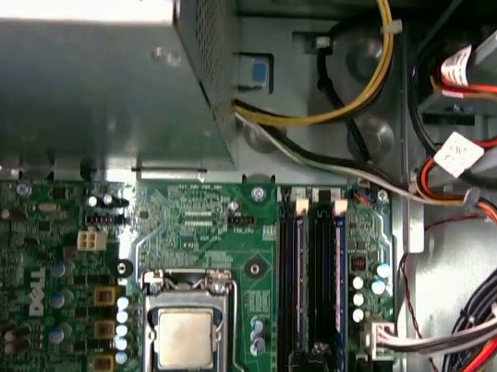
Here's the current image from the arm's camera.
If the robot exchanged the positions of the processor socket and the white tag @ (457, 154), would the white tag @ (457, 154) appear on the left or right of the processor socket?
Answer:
left
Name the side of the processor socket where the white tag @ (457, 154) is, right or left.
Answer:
right
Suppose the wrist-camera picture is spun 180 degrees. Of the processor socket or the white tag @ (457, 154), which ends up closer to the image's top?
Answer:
the processor socket
